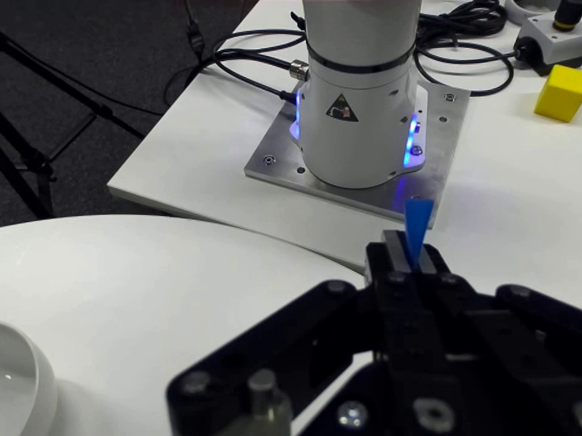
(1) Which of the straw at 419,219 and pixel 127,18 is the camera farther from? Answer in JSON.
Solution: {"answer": "pixel 127,18"}
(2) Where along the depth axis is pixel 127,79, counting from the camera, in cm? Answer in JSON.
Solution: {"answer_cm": 190.3}
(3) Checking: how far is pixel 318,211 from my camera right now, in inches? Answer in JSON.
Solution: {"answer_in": 20.4}
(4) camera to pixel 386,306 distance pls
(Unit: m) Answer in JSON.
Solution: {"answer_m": 0.110}
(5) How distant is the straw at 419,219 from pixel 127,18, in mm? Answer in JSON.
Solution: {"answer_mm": 2459}
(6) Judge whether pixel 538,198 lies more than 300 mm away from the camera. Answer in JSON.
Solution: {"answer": true}
